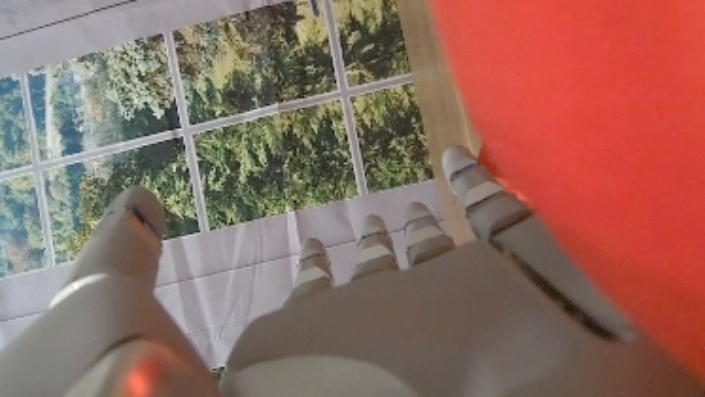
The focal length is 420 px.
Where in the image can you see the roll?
(654, 99)

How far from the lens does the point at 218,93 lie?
0.49 meters

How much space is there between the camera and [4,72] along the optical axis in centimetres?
48.2

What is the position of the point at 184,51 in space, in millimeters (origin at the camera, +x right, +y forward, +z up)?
(-209, 488, 167)

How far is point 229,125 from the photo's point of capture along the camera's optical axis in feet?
1.63

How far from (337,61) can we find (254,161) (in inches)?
5.96

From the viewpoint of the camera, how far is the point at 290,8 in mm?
495

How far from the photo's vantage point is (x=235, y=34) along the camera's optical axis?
1.611ft

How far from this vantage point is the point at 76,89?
1.594 feet

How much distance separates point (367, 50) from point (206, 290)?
33.2cm

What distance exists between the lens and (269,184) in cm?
50.4

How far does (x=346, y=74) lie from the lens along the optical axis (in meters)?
0.51

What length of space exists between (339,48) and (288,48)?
6.2 cm

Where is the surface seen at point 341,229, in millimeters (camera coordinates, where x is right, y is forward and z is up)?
(-17, 514, -33)

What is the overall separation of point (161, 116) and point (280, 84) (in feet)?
0.50
